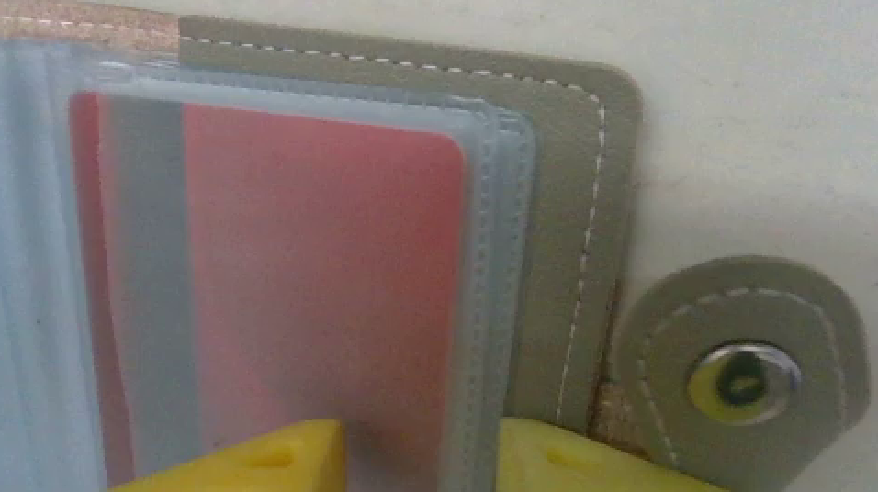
### Robot, how far are your fingertips from the red credit card near 324,272? Answer in mm. Format: JSON
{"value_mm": 27}

### How distant is the card holder near 581,180 from the gripper fingertips? Answer in mm. Format: JSON
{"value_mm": 42}

### Left/right offset of the metal snap stud near 742,382 with respect to the end effector? Answer in mm. Format: JSON Use signs: + is left.
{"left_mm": -36}

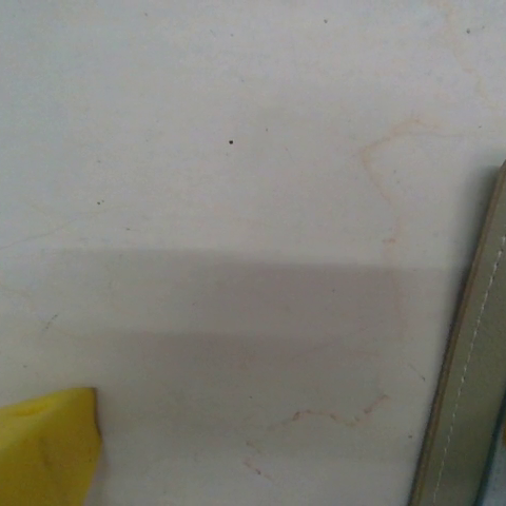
### Robot, how far are your fingertips from the card holder near 497,316? Answer in mm. Format: JSON
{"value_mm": 44}

